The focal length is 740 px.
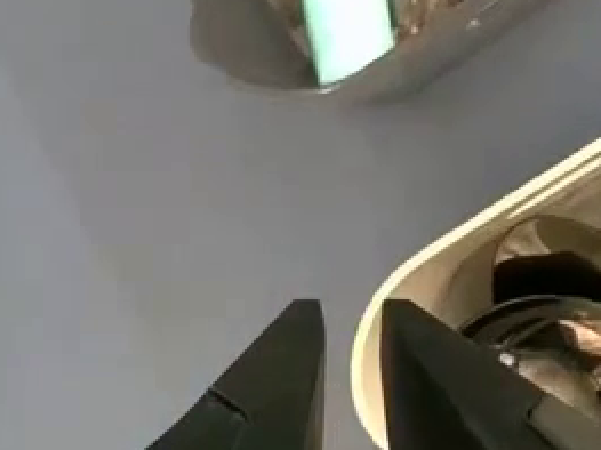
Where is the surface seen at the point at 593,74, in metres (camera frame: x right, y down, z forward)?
(0.075, -0.039, 0.190)

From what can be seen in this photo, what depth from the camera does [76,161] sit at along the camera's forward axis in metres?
0.229

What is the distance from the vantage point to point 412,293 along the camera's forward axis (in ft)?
0.445

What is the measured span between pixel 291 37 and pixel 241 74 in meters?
0.018

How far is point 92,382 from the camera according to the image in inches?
9.02

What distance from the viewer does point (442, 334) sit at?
93 millimetres

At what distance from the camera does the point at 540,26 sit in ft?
0.632

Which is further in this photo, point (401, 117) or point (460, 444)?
point (401, 117)

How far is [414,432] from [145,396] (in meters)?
0.151

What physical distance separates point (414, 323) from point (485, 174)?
0.110 meters

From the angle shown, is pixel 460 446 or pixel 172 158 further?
pixel 172 158

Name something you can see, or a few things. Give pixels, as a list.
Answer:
- dark-cutlery tray (517, 7)

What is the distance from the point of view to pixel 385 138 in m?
0.204

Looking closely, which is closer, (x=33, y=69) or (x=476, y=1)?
(x=476, y=1)

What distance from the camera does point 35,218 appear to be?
233 mm

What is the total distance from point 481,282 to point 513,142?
0.040m

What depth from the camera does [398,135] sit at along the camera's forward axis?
20.3cm

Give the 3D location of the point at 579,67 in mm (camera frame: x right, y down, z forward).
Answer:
(71, -40, 191)
